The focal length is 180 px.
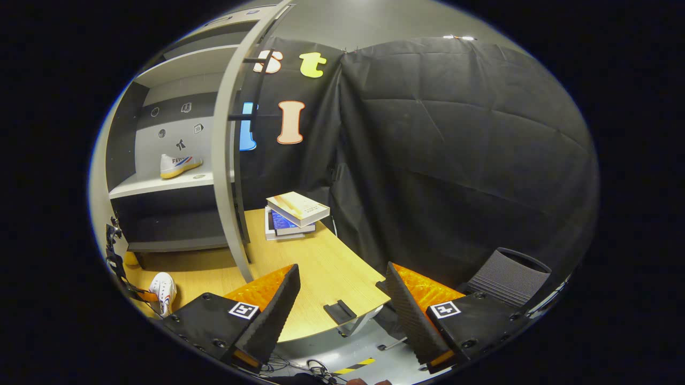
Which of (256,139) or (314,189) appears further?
(314,189)

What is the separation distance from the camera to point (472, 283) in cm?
52.6

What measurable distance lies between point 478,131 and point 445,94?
0.214m

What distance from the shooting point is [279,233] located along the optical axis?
597 millimetres

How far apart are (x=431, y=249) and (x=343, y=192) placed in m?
0.640

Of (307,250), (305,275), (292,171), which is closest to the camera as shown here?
(305,275)

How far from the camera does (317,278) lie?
0.457m

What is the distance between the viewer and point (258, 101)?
2.222ft

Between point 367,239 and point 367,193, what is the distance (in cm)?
32.6

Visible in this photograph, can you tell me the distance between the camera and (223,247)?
477mm

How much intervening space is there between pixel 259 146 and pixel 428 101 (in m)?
0.837

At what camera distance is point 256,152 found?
0.774m

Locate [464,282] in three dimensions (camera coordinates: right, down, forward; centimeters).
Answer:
(58.7, 46.9, 56.0)

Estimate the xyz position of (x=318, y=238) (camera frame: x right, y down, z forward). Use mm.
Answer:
(-99, 194, 662)

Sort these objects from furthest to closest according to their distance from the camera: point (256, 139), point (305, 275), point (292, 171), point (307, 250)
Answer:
1. point (292, 171)
2. point (256, 139)
3. point (307, 250)
4. point (305, 275)

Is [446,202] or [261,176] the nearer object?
[446,202]

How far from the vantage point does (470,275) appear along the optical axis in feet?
1.777

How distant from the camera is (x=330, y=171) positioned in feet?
3.534

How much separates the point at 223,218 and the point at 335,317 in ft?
1.200

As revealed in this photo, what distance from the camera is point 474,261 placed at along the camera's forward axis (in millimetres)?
533

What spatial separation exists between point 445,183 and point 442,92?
1.420 feet

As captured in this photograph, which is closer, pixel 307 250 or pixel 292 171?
pixel 307 250

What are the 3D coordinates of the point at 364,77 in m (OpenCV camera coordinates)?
(0.118, -0.760, 0.729)
